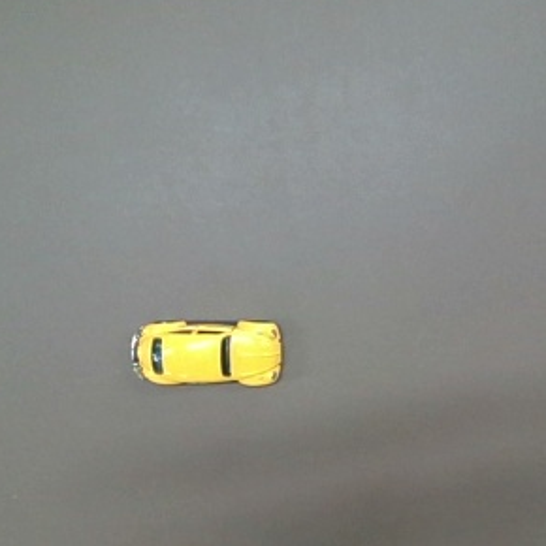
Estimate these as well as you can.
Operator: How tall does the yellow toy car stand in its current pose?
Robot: I'd say 3.2 centimeters.
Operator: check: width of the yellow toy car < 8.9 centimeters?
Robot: Yes.
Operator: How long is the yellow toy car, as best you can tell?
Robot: 11.0 centimeters end to end.
